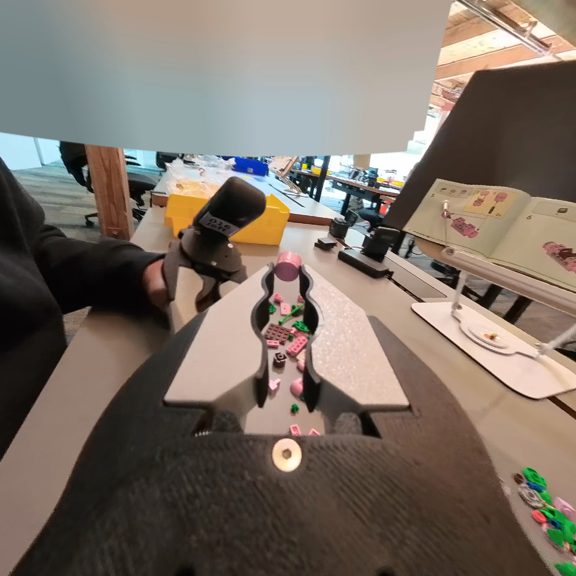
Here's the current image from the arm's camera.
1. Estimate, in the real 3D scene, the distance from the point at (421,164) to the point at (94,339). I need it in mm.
Roughly 567mm in a straight line.
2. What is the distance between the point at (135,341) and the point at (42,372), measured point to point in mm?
78mm or so.
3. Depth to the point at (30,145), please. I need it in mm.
3563mm.
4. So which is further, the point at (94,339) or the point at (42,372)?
Looks like the point at (94,339).
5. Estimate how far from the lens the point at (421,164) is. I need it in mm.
Around 439mm.
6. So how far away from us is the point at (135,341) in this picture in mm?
Approximately 283mm.
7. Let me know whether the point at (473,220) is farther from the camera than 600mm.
No.
